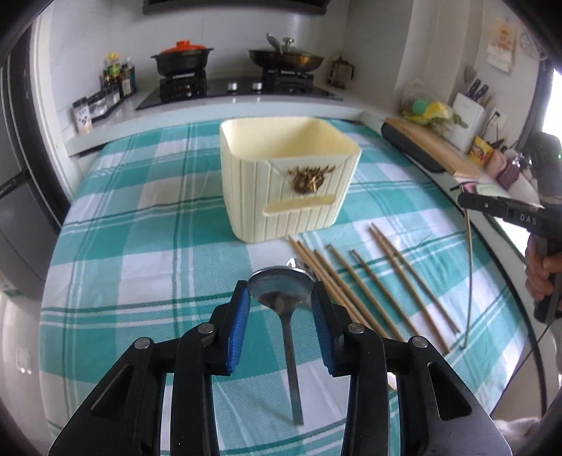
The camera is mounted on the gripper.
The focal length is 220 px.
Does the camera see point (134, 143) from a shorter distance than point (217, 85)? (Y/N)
Y
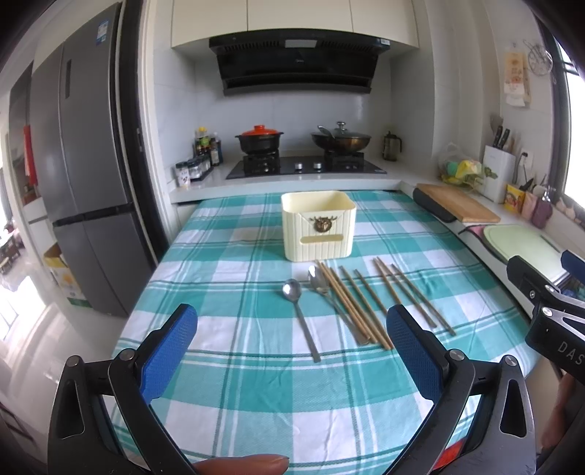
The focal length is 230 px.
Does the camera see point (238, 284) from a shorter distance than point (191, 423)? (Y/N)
N
